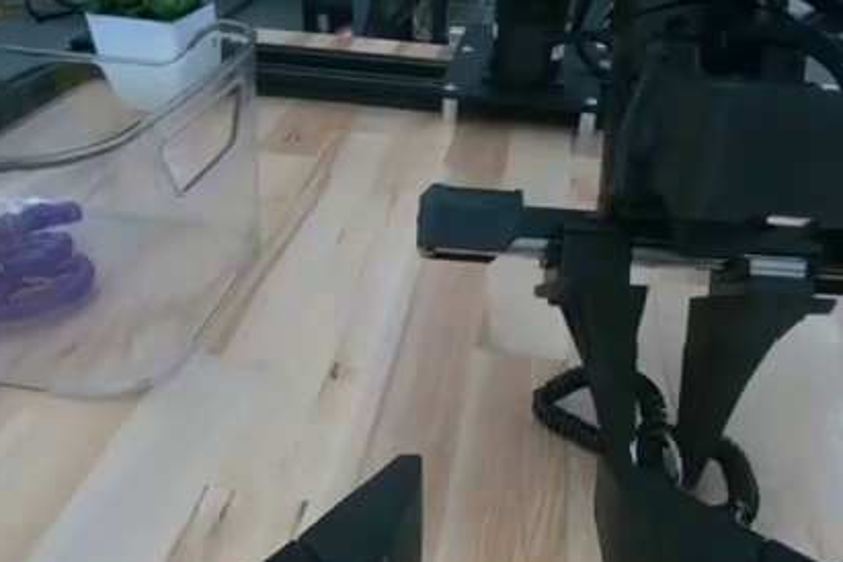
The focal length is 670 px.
How much do the fingers need to go left or right to get in line with the purple spring keychain at (19, 282) in millimeters? Reply in plain English.
217 millimetres left or so.
how far ahead of the gripper tips is the purple spring keychain at (19, 282) along its axis
I need it in millimeters. Reply in plain English.
211 millimetres ahead.
How far back from the lens is the black coil in millimeters? Reply in plain English.
Roughly 258 millimetres.
